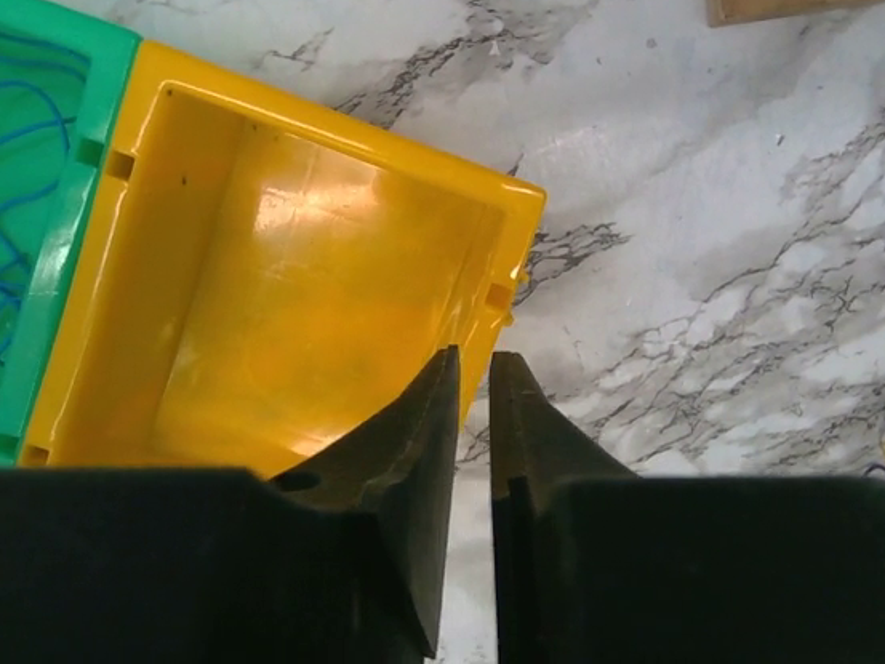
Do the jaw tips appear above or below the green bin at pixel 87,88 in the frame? below
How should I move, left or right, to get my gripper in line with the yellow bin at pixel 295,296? left
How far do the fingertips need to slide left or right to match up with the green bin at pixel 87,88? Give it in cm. left: 10.7 cm
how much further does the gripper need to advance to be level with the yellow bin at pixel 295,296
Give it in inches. 3.2 in
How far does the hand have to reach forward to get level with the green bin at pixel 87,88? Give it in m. 0.067 m
